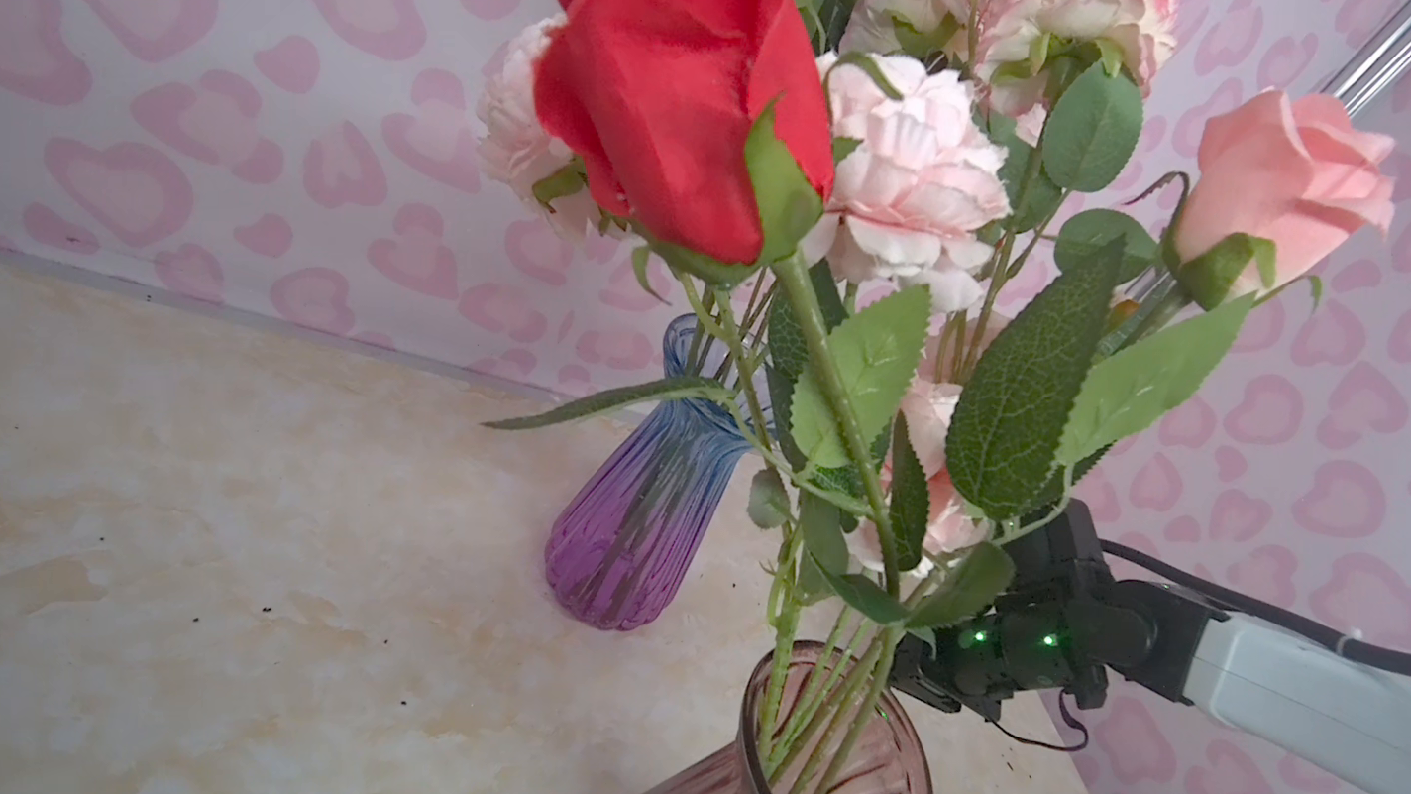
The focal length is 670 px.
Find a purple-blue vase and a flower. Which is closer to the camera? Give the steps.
Purple-blue vase: pixel (628, 530), depth ≈ 46.8 cm
Flower: pixel (681, 43), depth ≈ 10.4 cm
Comparison: 10.4 < 46.8
Closer: flower
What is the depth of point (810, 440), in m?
0.17
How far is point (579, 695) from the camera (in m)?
0.47
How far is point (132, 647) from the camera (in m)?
0.34
